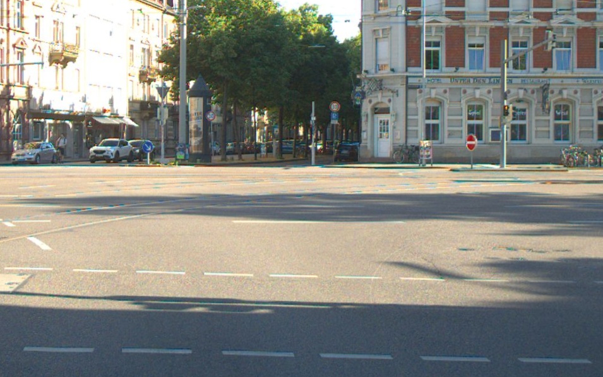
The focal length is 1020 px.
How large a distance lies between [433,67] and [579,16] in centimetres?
879

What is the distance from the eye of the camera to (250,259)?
1179 centimetres

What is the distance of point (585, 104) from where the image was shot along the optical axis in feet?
197

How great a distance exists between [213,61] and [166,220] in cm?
5118

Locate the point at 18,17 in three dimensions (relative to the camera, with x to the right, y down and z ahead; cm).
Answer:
(-2071, -1193, 7269)

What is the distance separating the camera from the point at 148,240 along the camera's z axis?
1356 centimetres

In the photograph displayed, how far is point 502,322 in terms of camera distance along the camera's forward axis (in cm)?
866

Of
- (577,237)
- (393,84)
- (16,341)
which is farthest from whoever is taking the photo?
(393,84)

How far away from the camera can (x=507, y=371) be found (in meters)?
6.93

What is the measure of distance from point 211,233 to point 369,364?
26.6ft

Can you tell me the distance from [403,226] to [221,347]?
950 centimetres

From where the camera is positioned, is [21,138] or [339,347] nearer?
[339,347]

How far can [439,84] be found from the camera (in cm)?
5880

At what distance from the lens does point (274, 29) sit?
227ft

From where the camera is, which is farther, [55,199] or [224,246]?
[55,199]

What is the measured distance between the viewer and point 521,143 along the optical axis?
59462mm

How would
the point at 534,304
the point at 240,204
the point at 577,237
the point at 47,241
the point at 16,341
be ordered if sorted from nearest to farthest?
the point at 16,341 → the point at 534,304 → the point at 47,241 → the point at 577,237 → the point at 240,204

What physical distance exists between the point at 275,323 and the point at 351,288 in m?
2.00

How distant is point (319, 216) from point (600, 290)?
26.8 ft

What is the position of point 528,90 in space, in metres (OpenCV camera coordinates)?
(12.82, -5.34, 59.48)

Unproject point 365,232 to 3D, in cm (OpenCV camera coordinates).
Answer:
(94, 62, 1547)

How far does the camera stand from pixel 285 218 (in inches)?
684
